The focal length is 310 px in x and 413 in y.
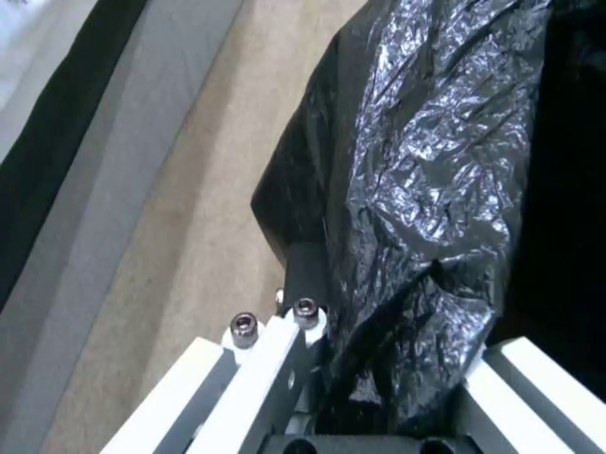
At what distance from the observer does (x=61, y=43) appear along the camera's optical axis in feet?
0.90

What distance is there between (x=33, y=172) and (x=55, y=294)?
16.8 centimetres

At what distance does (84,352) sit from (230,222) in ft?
0.84

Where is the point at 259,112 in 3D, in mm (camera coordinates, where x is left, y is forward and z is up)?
(87, 587, 167)

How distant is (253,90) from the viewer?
608mm

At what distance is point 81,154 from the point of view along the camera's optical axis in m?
0.39

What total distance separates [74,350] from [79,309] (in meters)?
0.04

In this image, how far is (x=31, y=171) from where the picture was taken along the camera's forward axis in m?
0.28

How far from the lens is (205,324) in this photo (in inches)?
17.97

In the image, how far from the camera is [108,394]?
430 mm

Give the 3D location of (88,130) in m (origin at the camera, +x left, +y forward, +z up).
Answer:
(0.277, 0.393, 0.095)

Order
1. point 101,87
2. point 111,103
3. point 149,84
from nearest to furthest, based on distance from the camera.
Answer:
1. point 101,87
2. point 111,103
3. point 149,84

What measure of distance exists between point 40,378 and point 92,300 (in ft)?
0.30

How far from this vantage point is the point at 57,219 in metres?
0.38

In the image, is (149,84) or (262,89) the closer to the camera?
(149,84)

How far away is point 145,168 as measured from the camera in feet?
1.70

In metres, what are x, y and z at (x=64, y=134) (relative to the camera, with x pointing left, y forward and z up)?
(0.246, 0.313, 0.073)

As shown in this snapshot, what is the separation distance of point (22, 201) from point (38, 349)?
0.19 meters

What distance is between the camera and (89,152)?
403 millimetres

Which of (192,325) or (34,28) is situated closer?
(34,28)

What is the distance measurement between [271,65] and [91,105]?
36.2 cm

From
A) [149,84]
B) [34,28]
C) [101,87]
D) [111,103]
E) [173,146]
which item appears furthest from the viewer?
[173,146]

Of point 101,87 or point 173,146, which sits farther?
point 173,146
